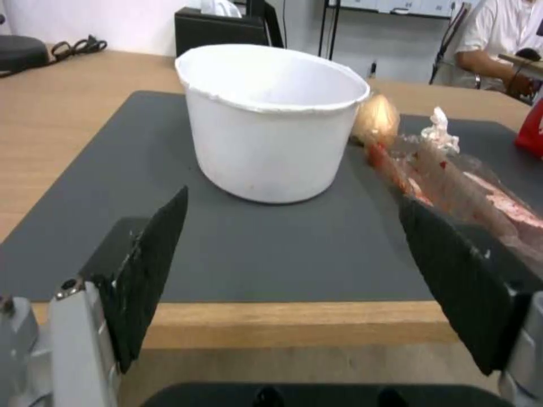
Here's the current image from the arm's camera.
farther item, the spot at (101, 69) vs the bowl near (271, 124)	the spot at (101, 69)
farther of the spot at (530, 319) and the spot at (496, 142)	the spot at (496, 142)
the spot at (327, 120) z-depth	11.0 inches
range the spot at (398, 33) to the bowl near (271, 124)	125.3 inches
d(the spot at (530, 319), the spot at (497, 75))	78.8 inches
